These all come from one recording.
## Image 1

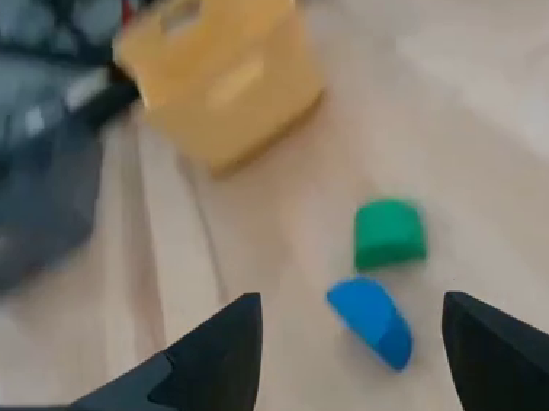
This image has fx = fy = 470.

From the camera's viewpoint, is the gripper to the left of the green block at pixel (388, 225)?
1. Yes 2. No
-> 1
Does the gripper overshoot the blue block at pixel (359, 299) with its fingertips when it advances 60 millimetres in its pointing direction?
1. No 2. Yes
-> 1
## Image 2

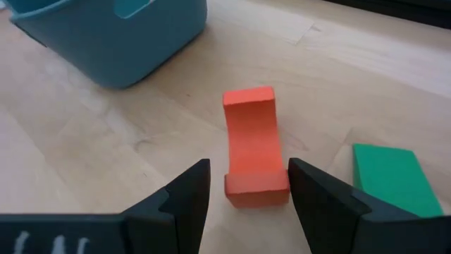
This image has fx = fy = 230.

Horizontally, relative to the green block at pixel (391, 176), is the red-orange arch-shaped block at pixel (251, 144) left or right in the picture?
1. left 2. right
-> 1
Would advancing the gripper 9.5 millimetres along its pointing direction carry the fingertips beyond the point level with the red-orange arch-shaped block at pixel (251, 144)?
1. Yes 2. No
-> 2
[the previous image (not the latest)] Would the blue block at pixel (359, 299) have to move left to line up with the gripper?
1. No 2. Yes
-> 2
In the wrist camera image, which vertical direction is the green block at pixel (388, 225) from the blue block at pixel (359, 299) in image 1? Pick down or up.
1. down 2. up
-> 2
